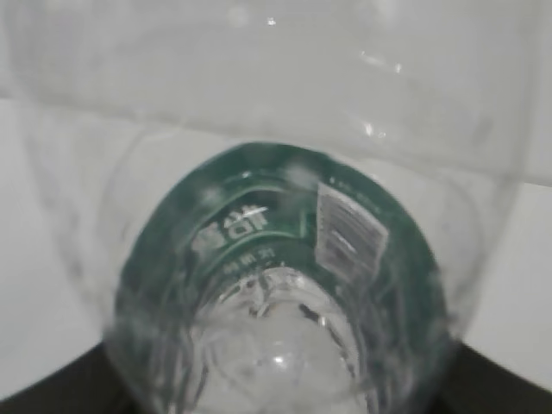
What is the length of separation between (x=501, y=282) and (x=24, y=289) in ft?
1.351

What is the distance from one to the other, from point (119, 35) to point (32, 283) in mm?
306

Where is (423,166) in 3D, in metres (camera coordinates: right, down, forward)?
(0.176, -0.030, 0.512)

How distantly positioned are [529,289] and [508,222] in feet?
0.302

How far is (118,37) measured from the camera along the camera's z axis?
0.512m

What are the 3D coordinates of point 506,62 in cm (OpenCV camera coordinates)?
(23.9, -13.5, 44.6)

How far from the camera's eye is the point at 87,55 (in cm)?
53.0

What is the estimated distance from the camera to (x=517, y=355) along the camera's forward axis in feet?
1.080

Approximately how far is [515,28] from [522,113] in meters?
0.099

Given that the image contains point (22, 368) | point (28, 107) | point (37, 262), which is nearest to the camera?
point (22, 368)

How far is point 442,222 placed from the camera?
443 mm

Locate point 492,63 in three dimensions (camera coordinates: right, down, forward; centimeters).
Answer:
(22.5, -13.5, 45.0)

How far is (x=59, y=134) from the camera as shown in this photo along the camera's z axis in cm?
52.2

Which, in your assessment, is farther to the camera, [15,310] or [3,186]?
[3,186]

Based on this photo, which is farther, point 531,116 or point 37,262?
point 531,116

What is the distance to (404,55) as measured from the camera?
0.468m

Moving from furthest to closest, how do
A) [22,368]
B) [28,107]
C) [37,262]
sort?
[28,107], [37,262], [22,368]

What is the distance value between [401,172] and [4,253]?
0.413m

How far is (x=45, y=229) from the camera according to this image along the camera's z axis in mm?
401

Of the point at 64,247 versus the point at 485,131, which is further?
the point at 485,131

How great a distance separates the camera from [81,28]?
0.512 metres

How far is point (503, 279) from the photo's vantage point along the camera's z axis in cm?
38.9

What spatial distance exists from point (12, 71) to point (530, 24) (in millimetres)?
611
